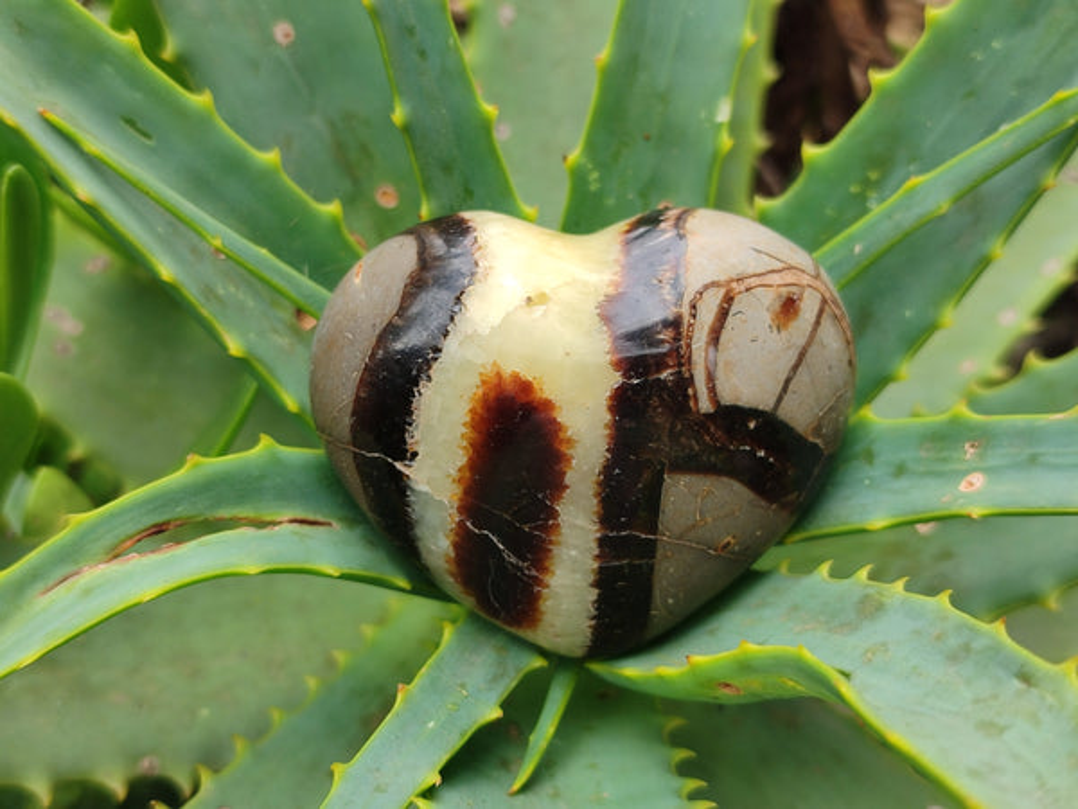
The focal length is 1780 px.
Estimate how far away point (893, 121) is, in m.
0.324
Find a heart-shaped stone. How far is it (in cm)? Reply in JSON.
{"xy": [581, 408], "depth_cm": 26.5}
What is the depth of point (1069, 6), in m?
0.311
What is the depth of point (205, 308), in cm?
29.4
